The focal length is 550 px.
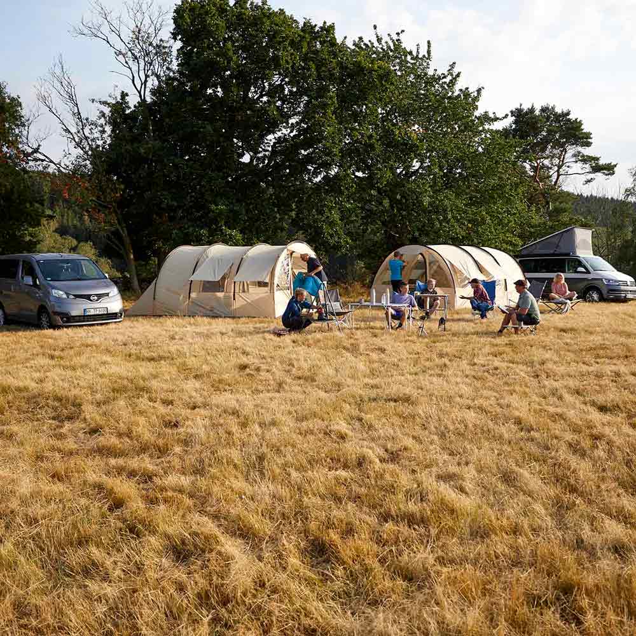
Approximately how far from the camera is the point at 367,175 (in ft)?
66.0

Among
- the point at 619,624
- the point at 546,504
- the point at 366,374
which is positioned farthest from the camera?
the point at 366,374

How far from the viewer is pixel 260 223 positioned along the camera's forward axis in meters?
19.2

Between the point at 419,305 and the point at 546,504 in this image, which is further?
the point at 419,305

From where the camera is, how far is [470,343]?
975 centimetres

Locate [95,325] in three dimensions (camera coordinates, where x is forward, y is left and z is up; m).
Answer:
(12.49, 5.02, -0.17)

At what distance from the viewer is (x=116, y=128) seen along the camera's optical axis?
786 inches

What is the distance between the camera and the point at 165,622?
248 cm

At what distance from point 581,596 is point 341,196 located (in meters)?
17.4

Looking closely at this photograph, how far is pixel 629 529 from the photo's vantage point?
3121 millimetres

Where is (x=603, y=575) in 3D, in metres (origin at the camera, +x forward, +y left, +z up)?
(2.69, -1.39, -1.25)

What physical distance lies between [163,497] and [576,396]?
176 inches

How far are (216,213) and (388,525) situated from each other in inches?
615

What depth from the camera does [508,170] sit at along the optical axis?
23.5m

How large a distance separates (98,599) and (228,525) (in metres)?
0.86

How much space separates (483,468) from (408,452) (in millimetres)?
594

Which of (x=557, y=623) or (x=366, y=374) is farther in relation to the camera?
(x=366, y=374)

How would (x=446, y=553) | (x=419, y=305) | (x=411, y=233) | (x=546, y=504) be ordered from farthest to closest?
(x=411, y=233) > (x=419, y=305) > (x=546, y=504) > (x=446, y=553)

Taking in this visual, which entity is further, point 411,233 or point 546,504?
point 411,233

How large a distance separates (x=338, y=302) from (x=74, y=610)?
928 centimetres

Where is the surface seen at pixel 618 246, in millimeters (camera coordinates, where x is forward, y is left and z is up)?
(35375, -19226, 4578)

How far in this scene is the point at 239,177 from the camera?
19.3 meters

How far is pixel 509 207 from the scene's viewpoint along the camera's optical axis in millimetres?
23031
